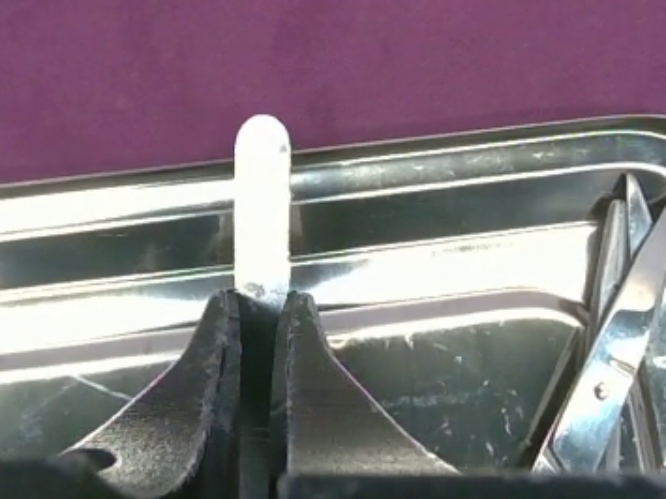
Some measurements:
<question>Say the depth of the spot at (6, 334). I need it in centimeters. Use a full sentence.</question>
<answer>In camera coordinates, the spot at (6, 334) has a depth of 15.7 centimeters.</answer>
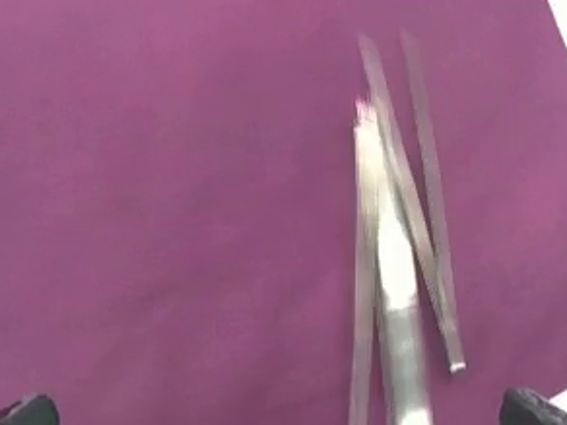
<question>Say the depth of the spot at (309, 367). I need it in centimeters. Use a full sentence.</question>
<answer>In camera coordinates, the spot at (309, 367) has a depth of 26.9 centimeters.</answer>
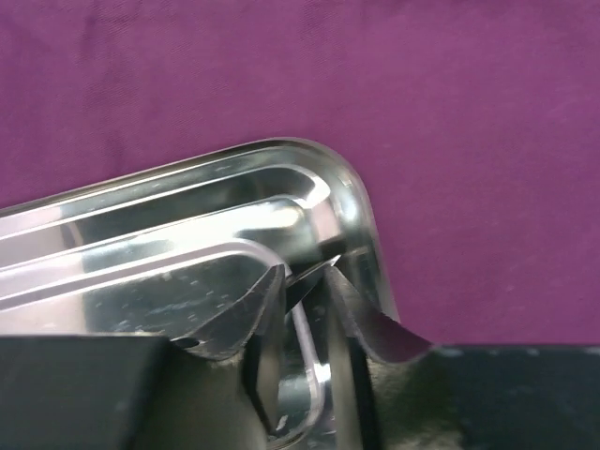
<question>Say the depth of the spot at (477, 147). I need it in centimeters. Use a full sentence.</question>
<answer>In camera coordinates, the spot at (477, 147) has a depth of 14.6 centimeters.</answer>
